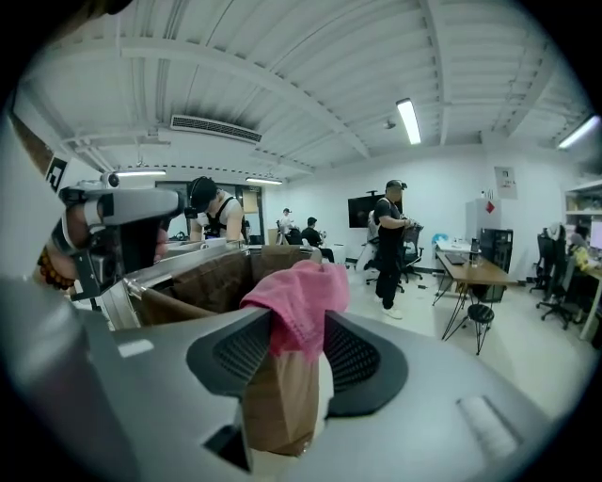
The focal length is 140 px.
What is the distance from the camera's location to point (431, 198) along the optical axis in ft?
7.15

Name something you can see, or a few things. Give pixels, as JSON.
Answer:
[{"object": "cloth", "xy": [299, 293]}]
